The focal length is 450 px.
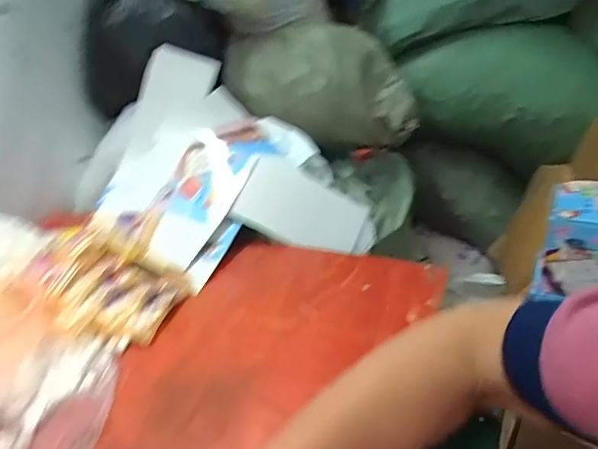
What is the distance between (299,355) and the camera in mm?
576

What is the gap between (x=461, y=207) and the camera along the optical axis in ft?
4.246

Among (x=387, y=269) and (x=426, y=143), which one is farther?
(x=426, y=143)

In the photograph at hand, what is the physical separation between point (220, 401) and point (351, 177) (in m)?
0.602

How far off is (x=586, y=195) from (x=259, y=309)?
52.1 cm

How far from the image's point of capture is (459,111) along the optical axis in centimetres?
115.0

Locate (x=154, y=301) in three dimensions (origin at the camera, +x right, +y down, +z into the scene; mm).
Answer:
(-215, 114, 667)

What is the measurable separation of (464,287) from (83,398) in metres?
0.916

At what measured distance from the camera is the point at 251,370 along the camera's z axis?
0.553 meters

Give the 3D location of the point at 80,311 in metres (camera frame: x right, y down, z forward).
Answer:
(-0.303, 0.121, 0.622)

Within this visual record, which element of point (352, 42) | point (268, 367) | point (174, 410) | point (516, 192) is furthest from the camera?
point (516, 192)

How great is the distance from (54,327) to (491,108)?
1032mm

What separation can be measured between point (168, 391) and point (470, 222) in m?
1.056

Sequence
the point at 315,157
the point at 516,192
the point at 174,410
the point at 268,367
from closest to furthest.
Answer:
the point at 174,410, the point at 268,367, the point at 315,157, the point at 516,192

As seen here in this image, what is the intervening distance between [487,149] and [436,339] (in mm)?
1114

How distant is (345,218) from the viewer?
86.4 centimetres

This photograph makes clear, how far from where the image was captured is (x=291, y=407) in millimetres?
498

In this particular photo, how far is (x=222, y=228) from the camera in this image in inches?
33.33

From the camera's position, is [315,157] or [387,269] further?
[315,157]

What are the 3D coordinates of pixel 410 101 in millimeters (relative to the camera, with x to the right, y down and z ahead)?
(244, -269, 980)

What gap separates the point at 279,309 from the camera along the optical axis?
0.655 metres

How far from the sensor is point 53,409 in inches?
19.84
